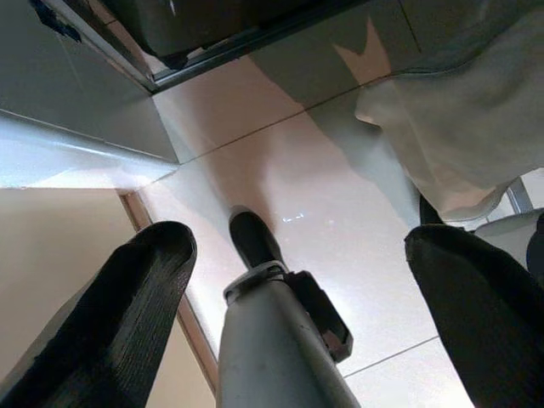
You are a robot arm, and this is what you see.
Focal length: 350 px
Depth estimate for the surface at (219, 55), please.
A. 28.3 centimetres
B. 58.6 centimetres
B
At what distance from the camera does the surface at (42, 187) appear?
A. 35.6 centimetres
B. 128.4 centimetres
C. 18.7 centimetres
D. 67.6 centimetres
A
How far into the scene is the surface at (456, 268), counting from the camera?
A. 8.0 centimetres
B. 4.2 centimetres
A
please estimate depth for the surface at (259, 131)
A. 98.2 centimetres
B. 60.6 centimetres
B
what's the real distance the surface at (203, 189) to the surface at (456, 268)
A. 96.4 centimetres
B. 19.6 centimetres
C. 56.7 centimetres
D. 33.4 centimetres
C
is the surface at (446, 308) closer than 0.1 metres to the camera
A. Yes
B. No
A
